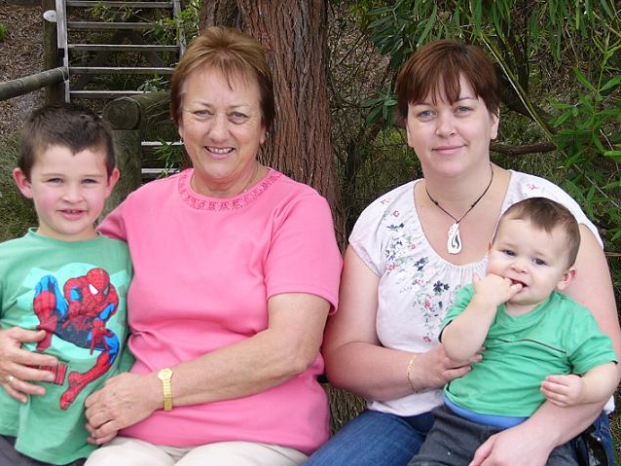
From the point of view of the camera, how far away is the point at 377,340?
2.61 m

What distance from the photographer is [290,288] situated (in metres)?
2.36

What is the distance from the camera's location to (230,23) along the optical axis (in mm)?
3358

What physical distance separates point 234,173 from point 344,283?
1.51 feet

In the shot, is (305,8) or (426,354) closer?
(426,354)

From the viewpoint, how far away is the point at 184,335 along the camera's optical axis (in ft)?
8.04

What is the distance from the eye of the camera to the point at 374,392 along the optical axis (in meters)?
2.50

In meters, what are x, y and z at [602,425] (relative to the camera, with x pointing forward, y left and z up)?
(2.37, -0.79, -0.52)

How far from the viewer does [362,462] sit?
7.60ft

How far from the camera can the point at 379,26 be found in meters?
3.73

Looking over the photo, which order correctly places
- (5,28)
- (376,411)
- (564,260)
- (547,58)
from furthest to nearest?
(5,28), (547,58), (376,411), (564,260)

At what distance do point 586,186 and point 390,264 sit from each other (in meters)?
1.21

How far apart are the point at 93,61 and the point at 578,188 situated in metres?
8.19

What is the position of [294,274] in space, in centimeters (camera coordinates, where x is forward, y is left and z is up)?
(238, 4, -11)

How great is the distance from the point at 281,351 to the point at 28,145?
872 millimetres

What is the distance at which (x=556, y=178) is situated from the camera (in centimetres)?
414

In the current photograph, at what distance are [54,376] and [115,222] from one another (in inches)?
21.2

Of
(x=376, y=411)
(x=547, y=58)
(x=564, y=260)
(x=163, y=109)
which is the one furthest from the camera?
(x=163, y=109)

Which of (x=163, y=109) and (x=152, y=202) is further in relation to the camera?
(x=163, y=109)

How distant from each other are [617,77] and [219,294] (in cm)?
146

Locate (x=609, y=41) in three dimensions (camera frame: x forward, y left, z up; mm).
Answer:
(3591, -1230, 788)

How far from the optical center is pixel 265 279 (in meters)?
2.43

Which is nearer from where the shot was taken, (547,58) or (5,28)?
(547,58)
